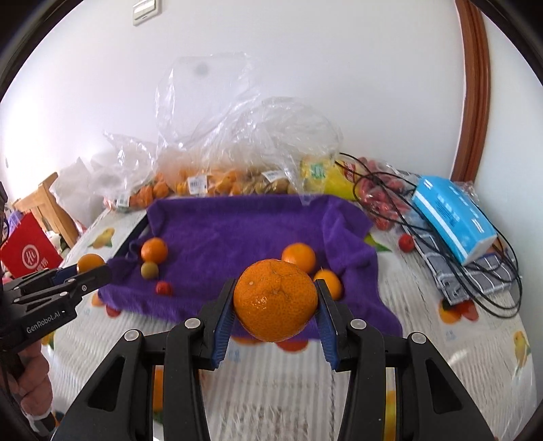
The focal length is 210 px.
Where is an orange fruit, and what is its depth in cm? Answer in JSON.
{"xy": [274, 294], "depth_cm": 8.9}
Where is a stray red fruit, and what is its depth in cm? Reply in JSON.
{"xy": [406, 242], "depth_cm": 26.2}
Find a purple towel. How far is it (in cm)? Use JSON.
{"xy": [213, 237], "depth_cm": 31.0}
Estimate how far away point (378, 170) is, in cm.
37.3
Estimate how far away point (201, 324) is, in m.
0.073
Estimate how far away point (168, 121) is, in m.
0.222
